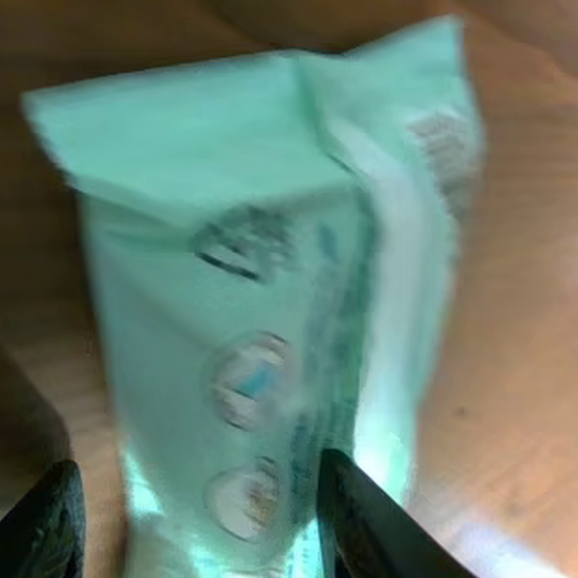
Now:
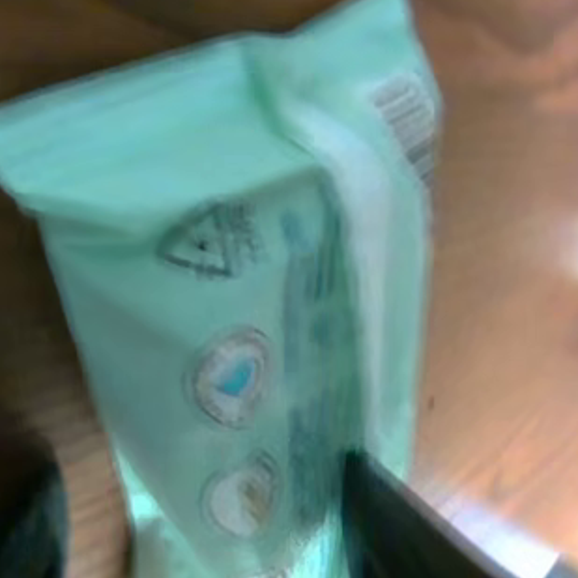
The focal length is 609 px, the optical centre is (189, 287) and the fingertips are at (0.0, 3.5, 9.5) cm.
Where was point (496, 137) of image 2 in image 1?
[548, 157]
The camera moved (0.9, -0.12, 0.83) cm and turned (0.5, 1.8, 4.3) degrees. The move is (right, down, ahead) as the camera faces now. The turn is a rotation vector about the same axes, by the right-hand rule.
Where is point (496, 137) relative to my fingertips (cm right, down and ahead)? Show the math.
Match in image 1: (548, 157)
Lens distortion: small
Corrected for the turn = (548, 157) rotated by (-0.5, -1.8, -4.3) degrees = (512, 139)
Parallax in x = 512 − 496 = 16 px
Pixels from centre = 512 − 189 = 323 px
Depth = (focal length × move right − pixels from centre × move ahead) ÷ parallax = (609 × 0.9 − 323 × 0.83) ÷ 16 = (548.1 − 268.09) ÷ 16 = 280.01 ÷ 16 = 17.5 cm
Right of the camera = (x − centre x) × depth ÷ focal length = (496 − 189) × 17.5 ÷ 609 = 8.8 cm
Down from the camera = (y − centre y) × depth ÷ focal length = (137 − 287) × 17.5 ÷ 609 = -4.3 cm
Offset = (right, down, depth) − fingertips = (8.8, -4.3, 17.5) − (0.0, 3.5, 9.5) = (8.8, -7.8, 8.0) cm
Between the fingers? no
